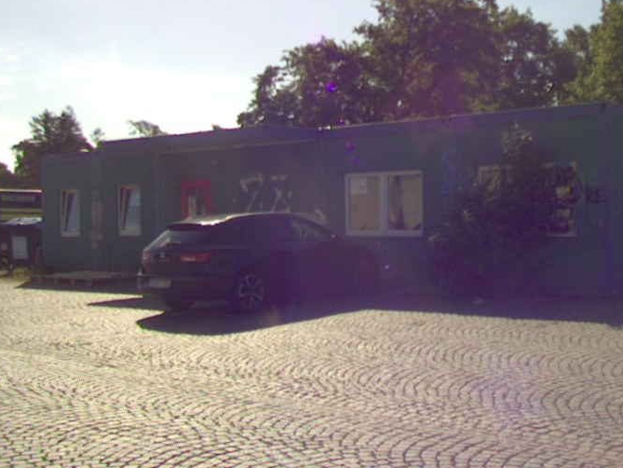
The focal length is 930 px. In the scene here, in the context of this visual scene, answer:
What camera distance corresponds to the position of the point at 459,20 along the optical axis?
43197mm

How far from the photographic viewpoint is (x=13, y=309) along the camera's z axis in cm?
1763

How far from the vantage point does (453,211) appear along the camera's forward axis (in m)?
16.0

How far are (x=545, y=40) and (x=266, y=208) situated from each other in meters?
59.5

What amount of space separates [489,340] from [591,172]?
4.51 meters

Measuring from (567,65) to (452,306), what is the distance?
63909mm

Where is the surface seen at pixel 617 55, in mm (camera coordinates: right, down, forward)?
(13050, -7363, 38648)

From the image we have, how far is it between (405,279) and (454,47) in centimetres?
3002

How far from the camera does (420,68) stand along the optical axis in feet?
149

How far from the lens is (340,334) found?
12.0m

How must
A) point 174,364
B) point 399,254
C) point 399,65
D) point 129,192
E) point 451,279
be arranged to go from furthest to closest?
point 399,65 → point 129,192 → point 399,254 → point 451,279 → point 174,364

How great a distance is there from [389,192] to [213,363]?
743 centimetres

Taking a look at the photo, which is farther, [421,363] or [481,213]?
[481,213]

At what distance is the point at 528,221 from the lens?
14.6m

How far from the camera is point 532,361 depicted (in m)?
9.37

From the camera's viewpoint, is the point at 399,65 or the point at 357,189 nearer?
the point at 357,189

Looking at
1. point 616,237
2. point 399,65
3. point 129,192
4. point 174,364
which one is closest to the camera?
point 174,364

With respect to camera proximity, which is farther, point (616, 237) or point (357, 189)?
point (357, 189)

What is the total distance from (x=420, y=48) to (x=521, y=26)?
112 feet

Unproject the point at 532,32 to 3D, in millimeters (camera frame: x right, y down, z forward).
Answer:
(17801, -15772, 73328)

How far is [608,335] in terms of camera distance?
35.9 ft

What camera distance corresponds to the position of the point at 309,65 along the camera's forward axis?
4644 centimetres

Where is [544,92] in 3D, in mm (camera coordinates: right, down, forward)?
(18264, -10706, 71466)
